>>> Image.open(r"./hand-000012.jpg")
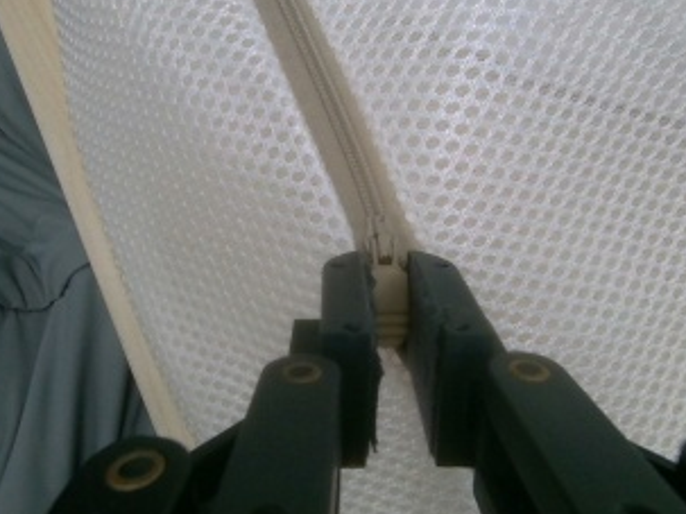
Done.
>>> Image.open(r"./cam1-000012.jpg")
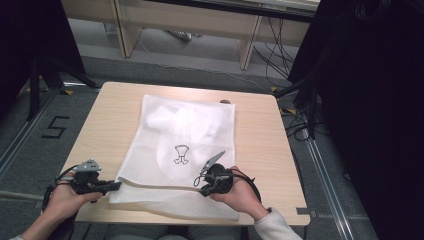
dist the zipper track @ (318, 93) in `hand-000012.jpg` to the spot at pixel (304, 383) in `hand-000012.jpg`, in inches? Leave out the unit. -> 2.7
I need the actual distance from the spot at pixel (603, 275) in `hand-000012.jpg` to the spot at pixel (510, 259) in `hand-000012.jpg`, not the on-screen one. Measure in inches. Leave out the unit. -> 1.0
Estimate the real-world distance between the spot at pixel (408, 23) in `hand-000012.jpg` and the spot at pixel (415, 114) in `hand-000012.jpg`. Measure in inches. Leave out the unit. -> 1.0
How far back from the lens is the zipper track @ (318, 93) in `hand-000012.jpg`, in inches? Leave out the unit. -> 4.3
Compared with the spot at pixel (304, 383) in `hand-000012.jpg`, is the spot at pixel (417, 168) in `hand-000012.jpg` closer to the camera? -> Nope.
